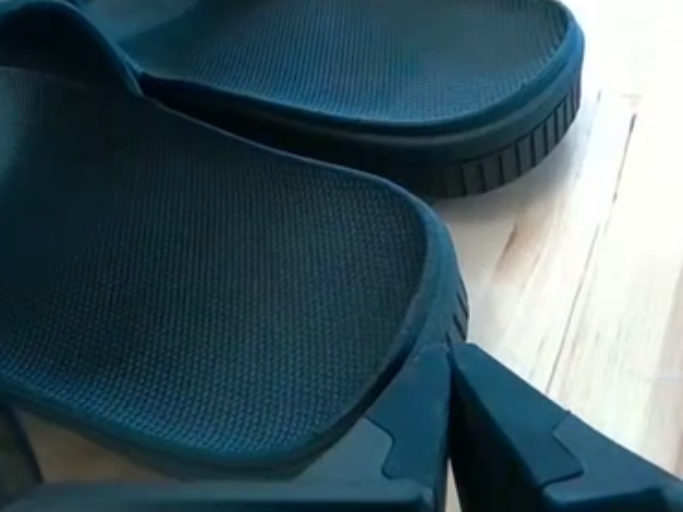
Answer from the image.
| the point at (486, 256) camera range | 159 mm |
| the point at (192, 93) depth | 184 mm |
| d(the point at (297, 360), the point at (111, 41)) | 126 mm |
| farther-by the point at (111, 41) vs the point at (297, 360) | 66 mm |
| camera-to-point at (606, 358) distance | 135 mm |
